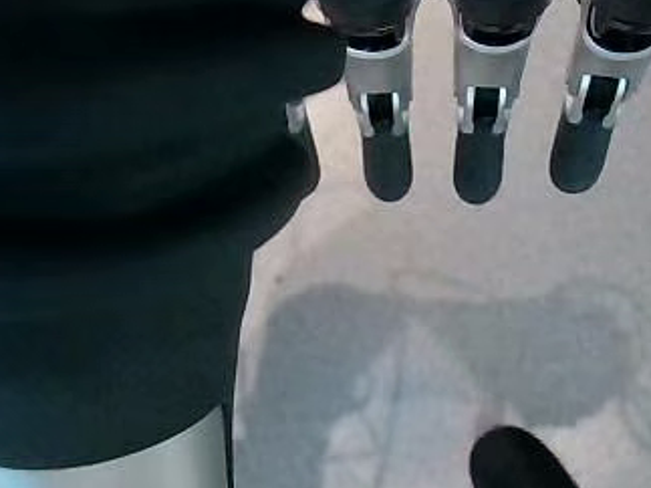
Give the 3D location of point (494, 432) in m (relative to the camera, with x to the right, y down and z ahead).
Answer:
(0.130, 0.145, 0.469)

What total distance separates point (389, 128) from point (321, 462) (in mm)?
402

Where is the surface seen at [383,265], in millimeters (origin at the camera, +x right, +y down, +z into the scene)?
(50, 18, 543)

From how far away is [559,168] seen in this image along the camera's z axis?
0.660 feet

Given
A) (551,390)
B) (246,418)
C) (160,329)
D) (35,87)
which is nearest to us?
(35,87)

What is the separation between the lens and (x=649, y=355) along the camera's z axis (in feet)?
1.486

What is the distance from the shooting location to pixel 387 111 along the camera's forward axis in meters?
0.174

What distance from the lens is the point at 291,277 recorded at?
566 mm

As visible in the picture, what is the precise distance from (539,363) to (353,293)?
16.6 centimetres

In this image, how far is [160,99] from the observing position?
6.5 centimetres

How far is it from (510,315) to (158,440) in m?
0.440

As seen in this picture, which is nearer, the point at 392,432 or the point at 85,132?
the point at 85,132

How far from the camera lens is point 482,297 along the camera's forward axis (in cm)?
51.0

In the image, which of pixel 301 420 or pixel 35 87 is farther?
pixel 301 420

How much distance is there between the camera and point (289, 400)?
0.541 metres

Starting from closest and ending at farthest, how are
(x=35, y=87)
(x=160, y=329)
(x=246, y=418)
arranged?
(x=35, y=87), (x=160, y=329), (x=246, y=418)

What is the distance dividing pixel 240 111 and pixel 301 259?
49.6 centimetres

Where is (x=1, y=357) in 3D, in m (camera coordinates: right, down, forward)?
(-0.036, 0.013, 0.077)

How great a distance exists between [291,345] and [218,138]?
1.611ft

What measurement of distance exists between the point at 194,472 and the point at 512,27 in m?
0.122

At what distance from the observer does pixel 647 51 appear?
0.144m

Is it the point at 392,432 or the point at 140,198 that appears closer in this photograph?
the point at 140,198

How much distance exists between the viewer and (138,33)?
0.063 metres
